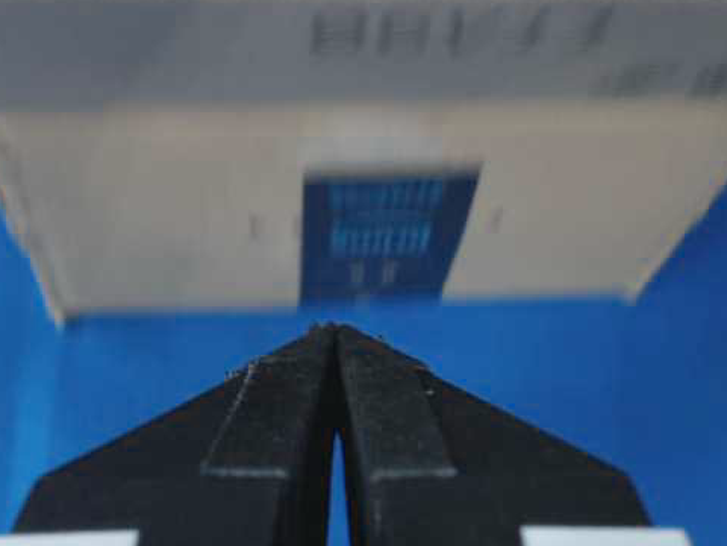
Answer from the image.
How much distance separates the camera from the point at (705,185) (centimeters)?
27.8 centimeters
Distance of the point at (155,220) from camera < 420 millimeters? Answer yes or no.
yes
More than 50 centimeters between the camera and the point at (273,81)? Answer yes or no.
no
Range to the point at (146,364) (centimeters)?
30.5 centimeters
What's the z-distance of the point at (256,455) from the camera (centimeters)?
10.0 centimeters
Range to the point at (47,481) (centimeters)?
9.6 centimeters
